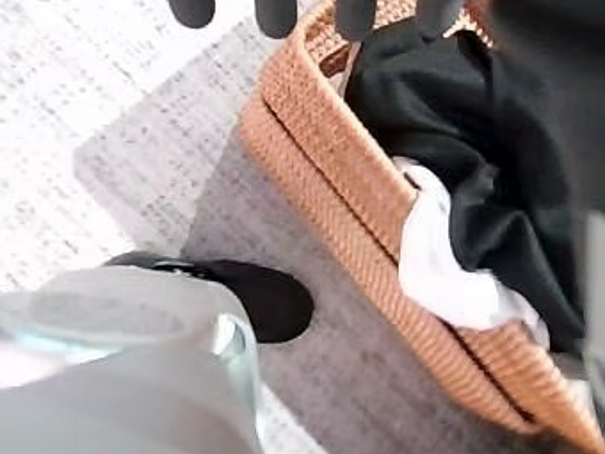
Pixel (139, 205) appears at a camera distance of 50.4 centimetres.
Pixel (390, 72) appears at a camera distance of 36.1 centimetres.
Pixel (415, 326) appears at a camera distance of 48.3 centimetres.
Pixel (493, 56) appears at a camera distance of 34.1 centimetres.
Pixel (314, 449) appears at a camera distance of 51.6 centimetres.
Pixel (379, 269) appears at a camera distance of 45.7 centimetres.
